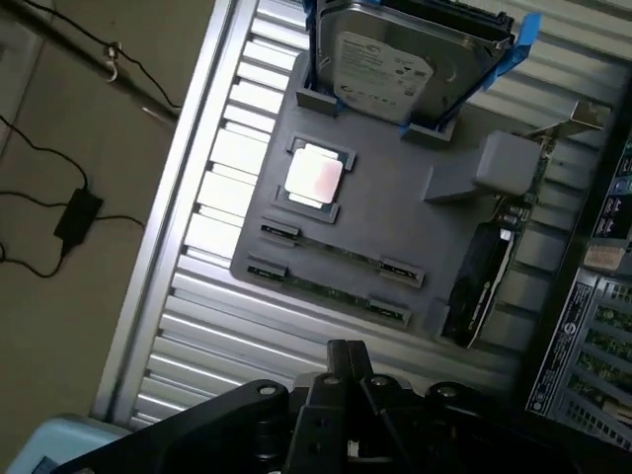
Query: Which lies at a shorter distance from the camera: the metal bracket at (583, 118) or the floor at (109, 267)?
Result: the metal bracket
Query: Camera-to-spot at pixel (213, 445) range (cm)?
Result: 8.9 cm
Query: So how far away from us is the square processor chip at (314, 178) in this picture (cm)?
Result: 32.5 cm
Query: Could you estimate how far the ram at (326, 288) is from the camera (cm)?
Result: 34.5 cm
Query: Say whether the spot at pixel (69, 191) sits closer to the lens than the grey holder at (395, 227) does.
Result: no
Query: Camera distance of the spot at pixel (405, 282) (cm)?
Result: 34.2 cm
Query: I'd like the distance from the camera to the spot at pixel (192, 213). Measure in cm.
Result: 35.0 cm
